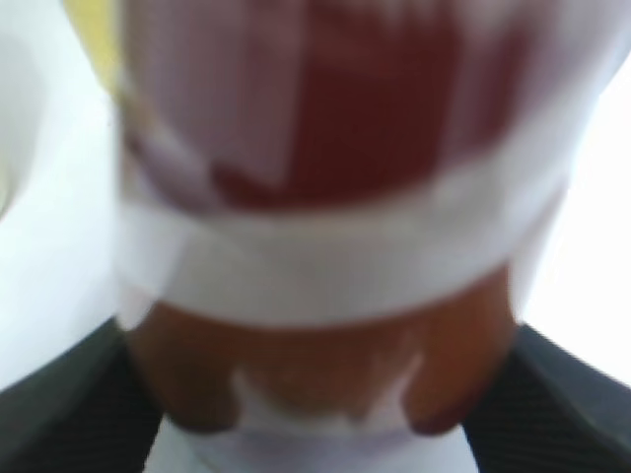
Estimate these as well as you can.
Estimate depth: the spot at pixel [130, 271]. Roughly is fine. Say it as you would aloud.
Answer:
fourteen centimetres
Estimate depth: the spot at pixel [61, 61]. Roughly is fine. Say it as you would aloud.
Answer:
eighteen centimetres
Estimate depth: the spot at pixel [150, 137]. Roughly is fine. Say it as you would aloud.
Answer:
sixteen centimetres
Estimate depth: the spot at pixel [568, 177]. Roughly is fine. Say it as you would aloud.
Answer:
seventeen centimetres
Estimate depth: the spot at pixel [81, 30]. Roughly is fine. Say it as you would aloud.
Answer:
fifteen centimetres
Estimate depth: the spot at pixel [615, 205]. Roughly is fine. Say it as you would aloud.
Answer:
seventeen centimetres
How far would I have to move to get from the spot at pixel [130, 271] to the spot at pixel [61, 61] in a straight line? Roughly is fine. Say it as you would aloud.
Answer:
ten centimetres
